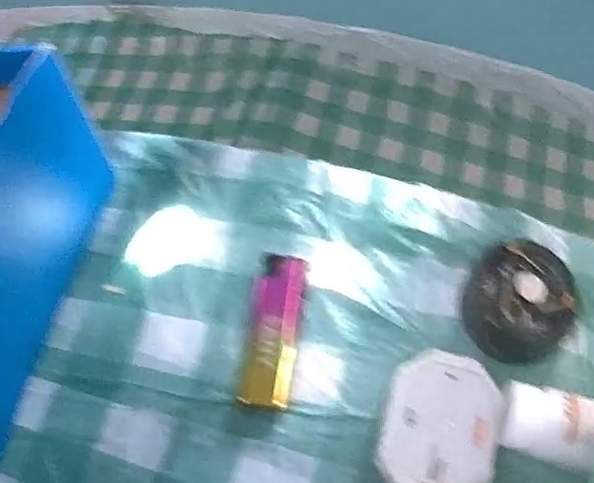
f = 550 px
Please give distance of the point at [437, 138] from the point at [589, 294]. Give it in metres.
0.519 m
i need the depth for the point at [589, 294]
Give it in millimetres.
276 mm
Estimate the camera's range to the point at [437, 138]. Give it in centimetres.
76.5 cm
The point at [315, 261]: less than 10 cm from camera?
Nope
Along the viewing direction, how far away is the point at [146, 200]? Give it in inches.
12.3 in
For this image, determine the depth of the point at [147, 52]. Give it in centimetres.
87.5 cm
